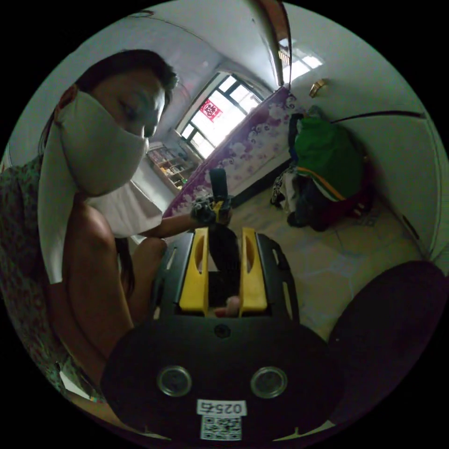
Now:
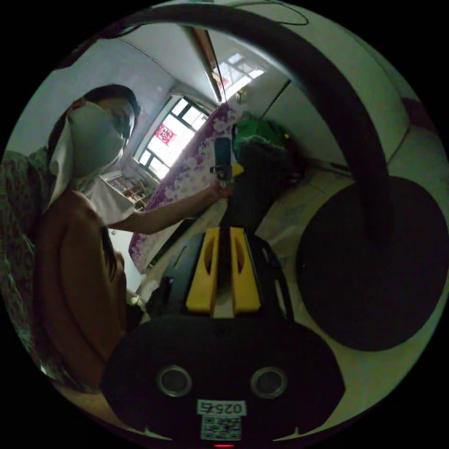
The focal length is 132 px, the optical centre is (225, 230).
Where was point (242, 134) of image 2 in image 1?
[308, 134]
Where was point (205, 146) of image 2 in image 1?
[256, 132]
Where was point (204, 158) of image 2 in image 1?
[254, 146]
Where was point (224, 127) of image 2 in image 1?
[281, 115]
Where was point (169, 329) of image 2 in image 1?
on the gripper
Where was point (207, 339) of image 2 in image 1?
on the gripper
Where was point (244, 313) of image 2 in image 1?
on the gripper
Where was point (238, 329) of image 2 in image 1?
on the gripper
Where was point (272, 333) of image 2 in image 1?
on the gripper
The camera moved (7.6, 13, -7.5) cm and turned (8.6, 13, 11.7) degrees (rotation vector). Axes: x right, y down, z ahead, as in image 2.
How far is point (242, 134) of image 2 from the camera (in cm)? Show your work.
Same point in image 1: (308, 134)
Lens distortion: too large to triangulate
Depth ~ 60.7 cm
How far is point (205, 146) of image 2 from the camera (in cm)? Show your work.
Same point in image 1: (256, 132)
Lens distortion: too large to triangulate
Depth ~ 105.9 cm
